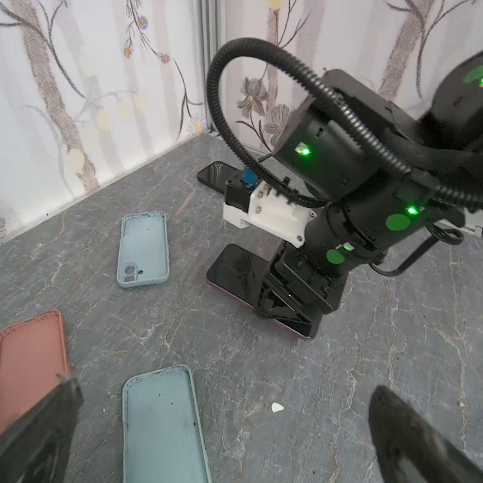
How far up or down in the gripper frame must the TCP shift to be aligned with the light blue case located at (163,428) (mm)?
Down by 211 mm.
If I'm looking through this camera, how far away is the light blue case (mm)?
294 mm.
Give me the side offset to the light blue case, measured from the fingertips. In mm, please.
Left by 58 mm.
